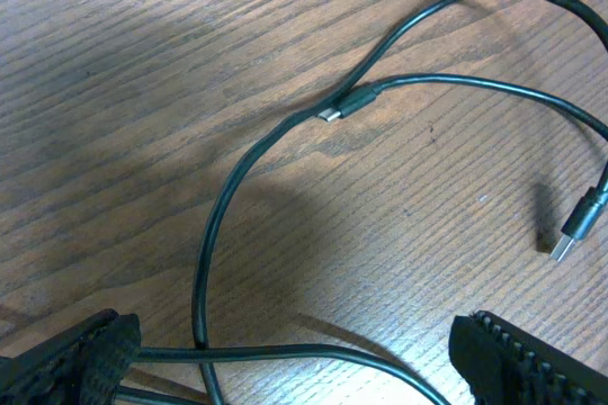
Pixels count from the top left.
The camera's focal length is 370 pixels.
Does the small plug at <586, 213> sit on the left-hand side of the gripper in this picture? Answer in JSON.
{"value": false}

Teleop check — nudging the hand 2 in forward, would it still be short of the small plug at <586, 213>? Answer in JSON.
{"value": true}

